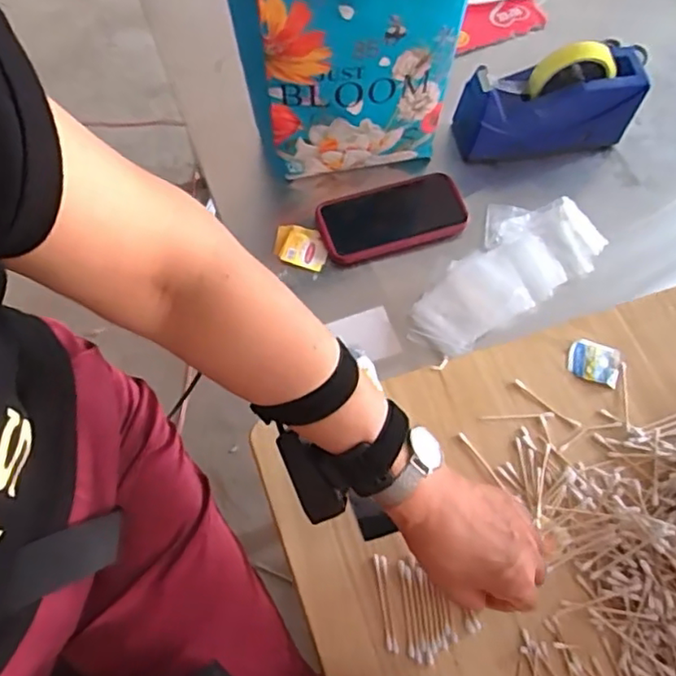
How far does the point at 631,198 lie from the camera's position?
0.772m

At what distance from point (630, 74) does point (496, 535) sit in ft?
1.917

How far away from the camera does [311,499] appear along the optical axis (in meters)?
0.442

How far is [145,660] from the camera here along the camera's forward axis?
1.448 ft

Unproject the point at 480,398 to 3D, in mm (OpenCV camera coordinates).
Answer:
(134, 57, 580)

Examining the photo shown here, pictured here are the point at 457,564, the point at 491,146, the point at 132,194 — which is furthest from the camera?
the point at 491,146

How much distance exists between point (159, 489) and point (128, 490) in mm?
23

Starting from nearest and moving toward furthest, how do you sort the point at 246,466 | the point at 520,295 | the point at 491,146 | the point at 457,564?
the point at 457,564 → the point at 520,295 → the point at 491,146 → the point at 246,466

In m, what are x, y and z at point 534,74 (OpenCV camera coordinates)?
(0.231, -0.309, 0.725)

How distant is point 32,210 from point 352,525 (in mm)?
369

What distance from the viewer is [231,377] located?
387mm

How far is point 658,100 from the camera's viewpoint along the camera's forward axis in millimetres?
836

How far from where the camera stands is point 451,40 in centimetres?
62.1

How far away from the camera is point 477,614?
0.501m

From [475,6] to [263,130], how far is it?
0.419 metres

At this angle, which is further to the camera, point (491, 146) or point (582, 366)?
point (491, 146)

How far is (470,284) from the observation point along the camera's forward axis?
67.9 centimetres

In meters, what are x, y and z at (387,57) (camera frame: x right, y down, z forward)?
(0.049, -0.279, 0.613)

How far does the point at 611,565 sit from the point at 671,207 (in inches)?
18.45

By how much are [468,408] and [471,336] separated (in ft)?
0.339

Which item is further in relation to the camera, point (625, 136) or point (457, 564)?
point (625, 136)

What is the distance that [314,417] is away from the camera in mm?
392

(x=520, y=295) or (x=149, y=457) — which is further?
(x=520, y=295)
